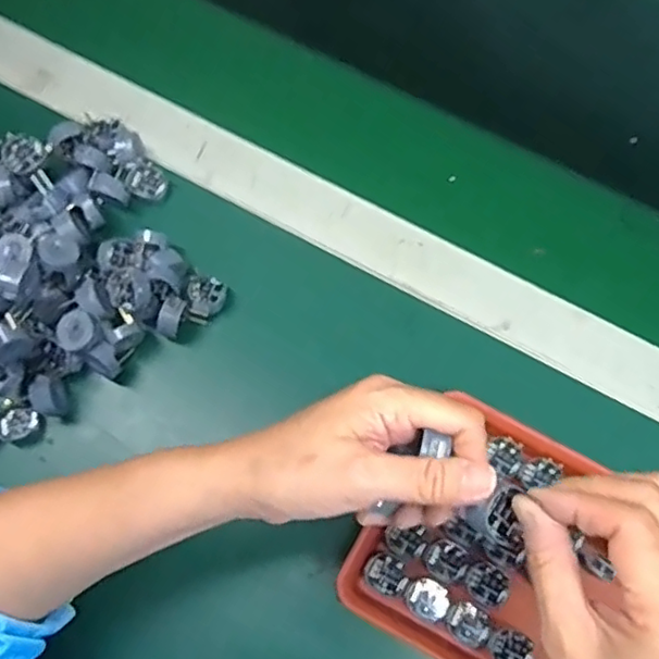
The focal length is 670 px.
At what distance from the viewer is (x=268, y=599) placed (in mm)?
425

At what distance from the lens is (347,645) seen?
40.9cm

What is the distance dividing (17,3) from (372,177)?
0.349 metres

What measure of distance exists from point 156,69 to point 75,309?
0.304 m

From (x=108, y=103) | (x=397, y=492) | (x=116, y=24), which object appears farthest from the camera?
(x=116, y=24)

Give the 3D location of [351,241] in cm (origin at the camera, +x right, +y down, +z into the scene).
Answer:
(1.8, -6.6, 52.1)

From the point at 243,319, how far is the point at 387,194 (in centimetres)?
26.1

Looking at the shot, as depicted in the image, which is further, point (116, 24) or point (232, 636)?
point (116, 24)

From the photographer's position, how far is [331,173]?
706 millimetres

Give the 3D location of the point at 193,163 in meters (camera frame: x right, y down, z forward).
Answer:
(-0.105, -0.129, 0.547)

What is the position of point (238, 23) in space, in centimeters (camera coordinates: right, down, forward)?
(-8.1, -27.9, 64.4)

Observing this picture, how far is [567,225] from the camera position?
0.661 metres

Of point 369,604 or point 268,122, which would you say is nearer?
point 369,604

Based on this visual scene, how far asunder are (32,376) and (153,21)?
1.186ft

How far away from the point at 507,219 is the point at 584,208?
7.6 centimetres

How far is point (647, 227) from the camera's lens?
2.034ft

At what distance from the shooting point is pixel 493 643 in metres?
0.398

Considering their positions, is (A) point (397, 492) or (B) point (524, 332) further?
(B) point (524, 332)

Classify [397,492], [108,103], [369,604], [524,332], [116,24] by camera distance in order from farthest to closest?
[116,24]
[108,103]
[524,332]
[369,604]
[397,492]

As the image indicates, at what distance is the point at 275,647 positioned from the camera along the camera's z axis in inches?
16.23

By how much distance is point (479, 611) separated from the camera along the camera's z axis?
1.331 ft

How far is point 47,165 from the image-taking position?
0.524m

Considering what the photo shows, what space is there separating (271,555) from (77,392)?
0.590 feet
